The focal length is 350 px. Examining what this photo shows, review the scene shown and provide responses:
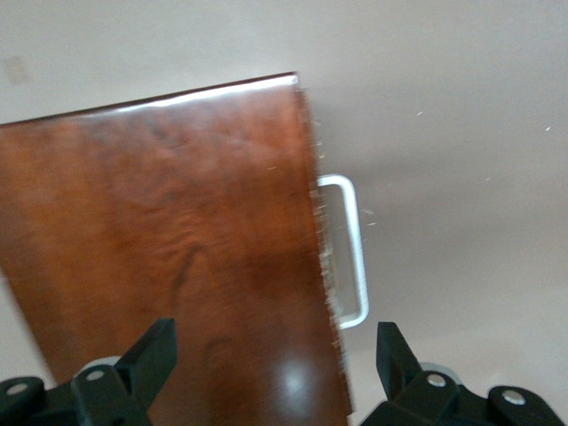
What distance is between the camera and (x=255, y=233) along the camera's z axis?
0.906ft

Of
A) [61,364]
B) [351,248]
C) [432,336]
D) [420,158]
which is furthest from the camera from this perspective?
[432,336]

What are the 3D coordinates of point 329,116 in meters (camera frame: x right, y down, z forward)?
(0.057, -0.132, 0.454)

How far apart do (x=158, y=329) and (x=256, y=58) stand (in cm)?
37.8

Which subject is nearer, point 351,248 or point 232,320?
point 232,320

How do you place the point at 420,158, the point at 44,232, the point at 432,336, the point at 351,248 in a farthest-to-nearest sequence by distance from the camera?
the point at 432,336
the point at 351,248
the point at 420,158
the point at 44,232

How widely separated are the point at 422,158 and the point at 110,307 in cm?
41.8

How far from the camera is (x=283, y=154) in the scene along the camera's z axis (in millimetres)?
259

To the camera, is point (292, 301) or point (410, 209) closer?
point (292, 301)

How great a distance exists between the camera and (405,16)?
1.393 ft

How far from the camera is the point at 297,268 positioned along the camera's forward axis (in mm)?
287

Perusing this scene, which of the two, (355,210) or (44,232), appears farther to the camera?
(355,210)

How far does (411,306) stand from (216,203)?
16.08 inches

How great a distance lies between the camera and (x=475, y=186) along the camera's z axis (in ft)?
1.625

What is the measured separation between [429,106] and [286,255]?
12.38 inches

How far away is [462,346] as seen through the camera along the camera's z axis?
22.72 inches

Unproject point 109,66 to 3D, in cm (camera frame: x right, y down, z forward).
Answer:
(-22.0, -18.7, 42.3)

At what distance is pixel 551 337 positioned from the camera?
584 mm

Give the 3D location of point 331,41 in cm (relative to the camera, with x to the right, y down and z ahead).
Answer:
(5.6, -22.0, 42.8)

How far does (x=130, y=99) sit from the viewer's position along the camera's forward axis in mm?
436

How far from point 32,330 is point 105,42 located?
334 mm

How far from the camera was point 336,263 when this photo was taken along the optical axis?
517mm

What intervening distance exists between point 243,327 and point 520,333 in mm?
523
